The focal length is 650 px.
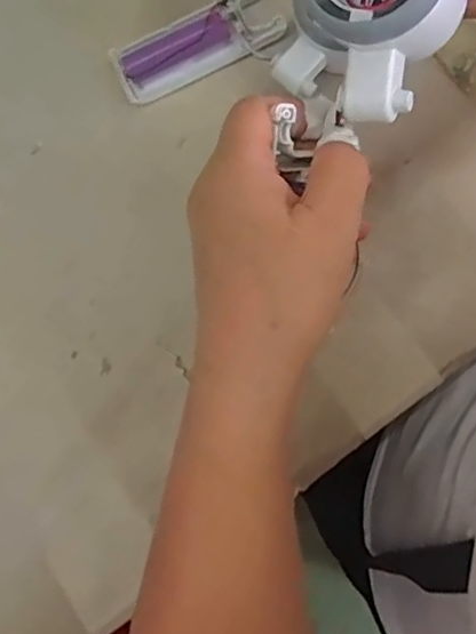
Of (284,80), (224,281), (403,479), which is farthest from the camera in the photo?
(403,479)

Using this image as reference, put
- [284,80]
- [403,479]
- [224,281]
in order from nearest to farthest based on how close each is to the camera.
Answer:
1. [224,281]
2. [284,80]
3. [403,479]

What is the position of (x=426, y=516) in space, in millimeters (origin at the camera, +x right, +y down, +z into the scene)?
(114, 117, 403)

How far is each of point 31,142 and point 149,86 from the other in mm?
80

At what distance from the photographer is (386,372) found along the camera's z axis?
369 mm

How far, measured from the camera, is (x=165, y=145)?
1.272 feet

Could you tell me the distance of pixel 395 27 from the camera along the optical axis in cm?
22.2

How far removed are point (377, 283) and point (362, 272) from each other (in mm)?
11

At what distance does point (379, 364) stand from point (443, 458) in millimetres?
84

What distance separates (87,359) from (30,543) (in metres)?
0.101

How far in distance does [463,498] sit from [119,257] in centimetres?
24.0

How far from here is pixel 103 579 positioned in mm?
382

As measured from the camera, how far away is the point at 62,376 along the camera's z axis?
0.384 meters

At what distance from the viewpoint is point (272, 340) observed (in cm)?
23.0

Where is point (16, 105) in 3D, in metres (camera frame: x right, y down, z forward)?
(-0.136, -0.133, 0.402)

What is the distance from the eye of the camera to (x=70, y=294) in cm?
38.7

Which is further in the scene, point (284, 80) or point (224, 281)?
point (284, 80)

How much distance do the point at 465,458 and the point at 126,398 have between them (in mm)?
199

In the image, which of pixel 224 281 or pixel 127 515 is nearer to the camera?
pixel 224 281

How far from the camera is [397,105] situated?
24.2 centimetres

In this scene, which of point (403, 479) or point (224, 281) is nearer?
point (224, 281)

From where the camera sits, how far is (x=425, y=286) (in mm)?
370

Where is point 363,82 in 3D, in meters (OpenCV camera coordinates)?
(0.050, -0.093, 0.242)
